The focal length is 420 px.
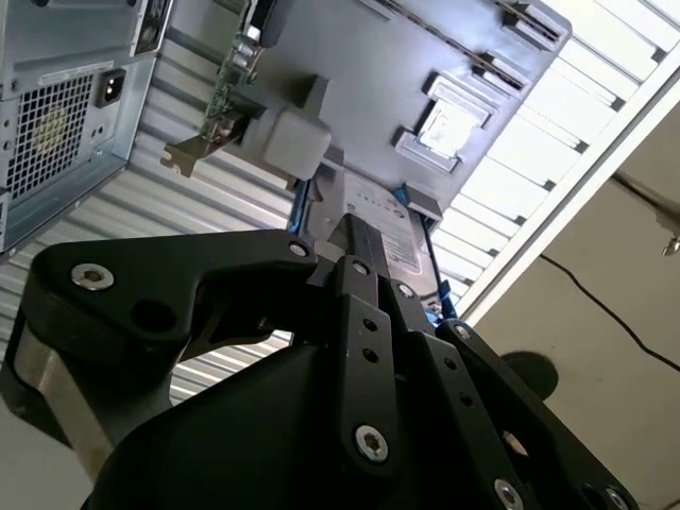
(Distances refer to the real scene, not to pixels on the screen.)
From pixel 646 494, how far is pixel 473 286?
2533mm

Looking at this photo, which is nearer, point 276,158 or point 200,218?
point 276,158

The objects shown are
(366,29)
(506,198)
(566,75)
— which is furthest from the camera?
(506,198)

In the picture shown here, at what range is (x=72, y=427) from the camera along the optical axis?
6.6cm

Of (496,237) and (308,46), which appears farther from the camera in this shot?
(496,237)

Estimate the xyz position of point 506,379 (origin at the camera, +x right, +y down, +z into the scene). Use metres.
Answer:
(0.042, 0.031, 0.104)

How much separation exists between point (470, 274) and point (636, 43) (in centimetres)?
22.8

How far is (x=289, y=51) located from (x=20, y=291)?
367mm

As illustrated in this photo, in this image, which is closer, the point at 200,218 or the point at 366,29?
the point at 366,29

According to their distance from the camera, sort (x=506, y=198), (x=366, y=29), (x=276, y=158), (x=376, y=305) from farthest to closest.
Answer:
(x=506, y=198) > (x=366, y=29) > (x=276, y=158) > (x=376, y=305)

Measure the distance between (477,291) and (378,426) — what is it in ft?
1.275

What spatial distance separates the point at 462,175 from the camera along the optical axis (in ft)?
1.175

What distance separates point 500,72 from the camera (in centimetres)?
29.2

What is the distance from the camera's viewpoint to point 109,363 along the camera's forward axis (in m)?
0.065

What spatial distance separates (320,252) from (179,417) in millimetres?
77

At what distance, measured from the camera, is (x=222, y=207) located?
384mm

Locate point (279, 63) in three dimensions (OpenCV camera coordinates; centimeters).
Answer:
(-4.4, -14.3, 31.3)

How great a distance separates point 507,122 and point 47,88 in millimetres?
314

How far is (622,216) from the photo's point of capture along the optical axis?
1.280 meters

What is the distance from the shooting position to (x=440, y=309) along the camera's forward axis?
256 mm

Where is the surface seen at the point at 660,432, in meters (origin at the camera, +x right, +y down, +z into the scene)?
(1.435, 0.798, 1.858)

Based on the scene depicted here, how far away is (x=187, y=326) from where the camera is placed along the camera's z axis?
0.071m

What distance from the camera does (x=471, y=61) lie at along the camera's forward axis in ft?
1.020
